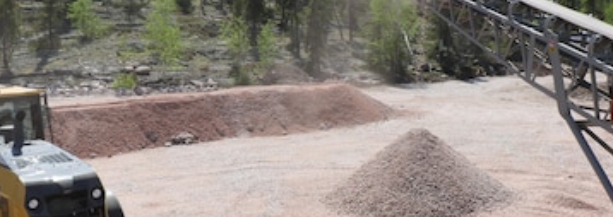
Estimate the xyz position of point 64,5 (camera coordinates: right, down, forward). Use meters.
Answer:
(-17.41, -7.37, 57.85)

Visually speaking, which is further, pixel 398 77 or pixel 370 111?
pixel 398 77

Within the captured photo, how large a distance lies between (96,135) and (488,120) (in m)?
15.8

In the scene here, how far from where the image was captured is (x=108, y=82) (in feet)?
142

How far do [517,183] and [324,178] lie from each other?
5.03 meters

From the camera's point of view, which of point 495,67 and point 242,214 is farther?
point 495,67

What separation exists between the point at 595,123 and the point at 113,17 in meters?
53.4

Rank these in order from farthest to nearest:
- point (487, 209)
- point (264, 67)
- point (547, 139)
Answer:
point (264, 67) → point (547, 139) → point (487, 209)

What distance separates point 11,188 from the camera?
348 inches

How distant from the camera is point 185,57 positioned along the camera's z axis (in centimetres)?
5126

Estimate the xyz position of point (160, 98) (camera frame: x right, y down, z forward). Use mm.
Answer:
(-5670, -392, 30937)

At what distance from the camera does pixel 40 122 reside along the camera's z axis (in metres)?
10.8

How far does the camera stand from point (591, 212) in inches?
660

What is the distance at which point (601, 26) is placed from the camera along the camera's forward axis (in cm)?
1143

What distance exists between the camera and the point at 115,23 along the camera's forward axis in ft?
193

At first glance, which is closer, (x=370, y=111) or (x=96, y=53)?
(x=370, y=111)

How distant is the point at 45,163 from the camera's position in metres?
9.23

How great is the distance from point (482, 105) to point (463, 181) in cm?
2202

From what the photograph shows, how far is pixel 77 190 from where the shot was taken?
28.7 feet

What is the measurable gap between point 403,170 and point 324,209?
196 centimetres

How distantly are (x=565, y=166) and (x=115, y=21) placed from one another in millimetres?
43902

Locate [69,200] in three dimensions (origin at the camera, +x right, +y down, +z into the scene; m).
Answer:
(-2.61, 1.02, 8.78)

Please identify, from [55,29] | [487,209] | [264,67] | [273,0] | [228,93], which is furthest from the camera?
[273,0]
